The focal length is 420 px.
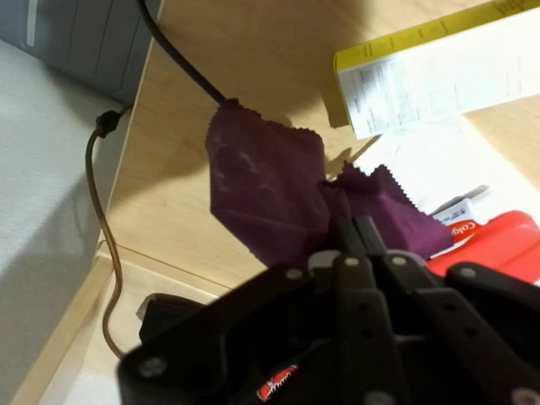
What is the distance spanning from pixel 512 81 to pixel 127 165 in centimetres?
29.4

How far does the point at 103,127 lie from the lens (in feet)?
1.698

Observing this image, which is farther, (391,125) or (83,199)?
(83,199)

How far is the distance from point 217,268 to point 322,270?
316 millimetres

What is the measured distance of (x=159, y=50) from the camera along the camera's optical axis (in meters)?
0.293

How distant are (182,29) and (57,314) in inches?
20.14

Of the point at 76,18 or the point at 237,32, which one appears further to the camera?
the point at 76,18

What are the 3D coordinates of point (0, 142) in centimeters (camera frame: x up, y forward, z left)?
(11.1, 77.9, 49.5)

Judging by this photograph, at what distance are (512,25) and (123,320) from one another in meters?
0.463

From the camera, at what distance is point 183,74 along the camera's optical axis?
30.3cm

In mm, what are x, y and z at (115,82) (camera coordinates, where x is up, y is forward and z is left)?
(267, 941, 345)

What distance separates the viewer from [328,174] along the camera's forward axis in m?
0.341

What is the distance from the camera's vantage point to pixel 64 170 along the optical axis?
802mm

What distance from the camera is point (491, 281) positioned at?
0.115 m

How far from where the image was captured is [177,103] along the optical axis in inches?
12.57

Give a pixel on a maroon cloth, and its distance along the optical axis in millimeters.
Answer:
[269, 185], 171 millimeters

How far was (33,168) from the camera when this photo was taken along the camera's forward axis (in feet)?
2.534

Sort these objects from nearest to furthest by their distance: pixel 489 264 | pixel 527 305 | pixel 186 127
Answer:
pixel 527 305 → pixel 186 127 → pixel 489 264
